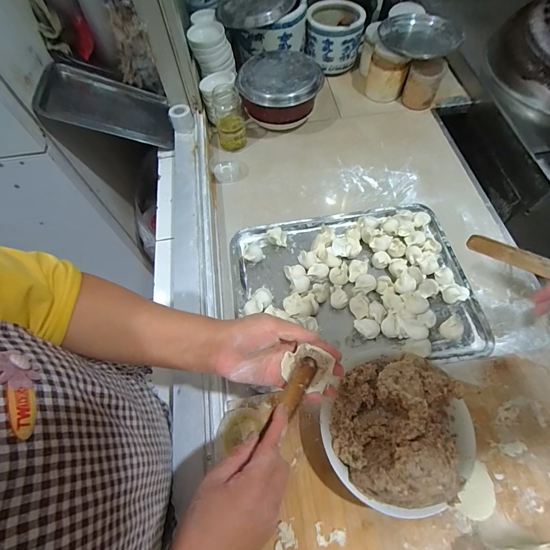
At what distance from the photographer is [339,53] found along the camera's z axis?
0.853m

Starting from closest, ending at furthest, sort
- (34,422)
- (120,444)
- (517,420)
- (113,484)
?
(34,422)
(113,484)
(120,444)
(517,420)

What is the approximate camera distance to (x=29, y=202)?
79.2cm

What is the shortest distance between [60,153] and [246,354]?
0.733m

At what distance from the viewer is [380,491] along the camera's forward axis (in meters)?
0.351

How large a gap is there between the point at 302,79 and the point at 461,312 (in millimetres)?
594

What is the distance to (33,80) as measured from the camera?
2.192 feet

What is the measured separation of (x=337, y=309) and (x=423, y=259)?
193 mm

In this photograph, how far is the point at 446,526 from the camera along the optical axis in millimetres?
413

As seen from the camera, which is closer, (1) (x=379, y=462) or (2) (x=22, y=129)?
(1) (x=379, y=462)

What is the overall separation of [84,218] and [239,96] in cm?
54.2

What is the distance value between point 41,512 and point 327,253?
1.697ft

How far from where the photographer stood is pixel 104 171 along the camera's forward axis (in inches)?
42.35

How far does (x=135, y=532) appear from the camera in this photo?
0.289 meters

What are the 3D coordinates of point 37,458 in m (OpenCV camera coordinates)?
(-0.157, 0.122, 0.206)

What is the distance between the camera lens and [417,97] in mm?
817

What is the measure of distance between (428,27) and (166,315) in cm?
97.3

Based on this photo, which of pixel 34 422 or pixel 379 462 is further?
pixel 379 462

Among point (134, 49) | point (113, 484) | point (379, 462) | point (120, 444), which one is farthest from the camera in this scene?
point (134, 49)

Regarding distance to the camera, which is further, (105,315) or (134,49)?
(134,49)

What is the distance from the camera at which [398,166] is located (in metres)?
0.746

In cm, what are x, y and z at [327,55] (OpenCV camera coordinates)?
(14.4, -60.2, 85.5)

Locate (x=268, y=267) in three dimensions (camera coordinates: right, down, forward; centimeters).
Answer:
(-1.4, -1.5, 62.9)
